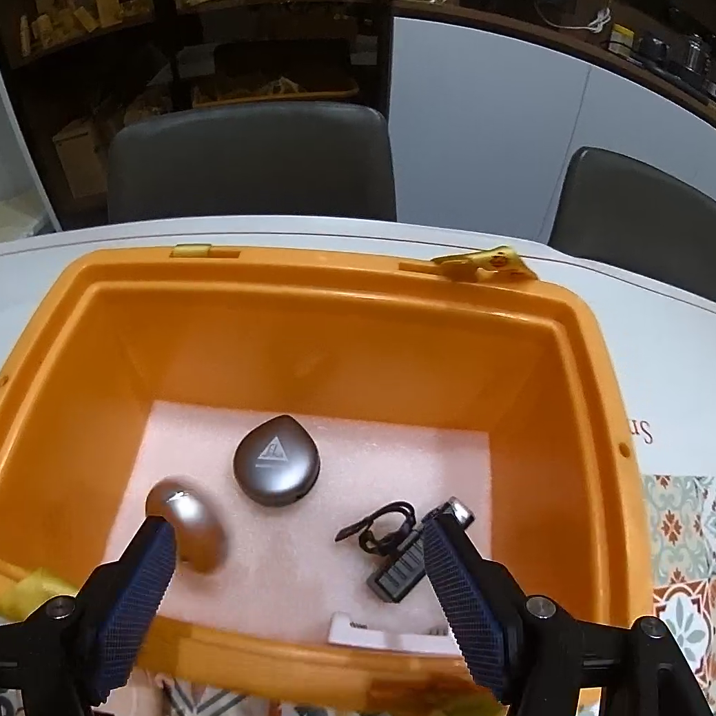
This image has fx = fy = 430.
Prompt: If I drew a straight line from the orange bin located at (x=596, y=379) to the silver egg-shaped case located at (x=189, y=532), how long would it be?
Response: approx 0.208 m

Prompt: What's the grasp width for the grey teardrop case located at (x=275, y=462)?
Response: Probably around 0.055 m.

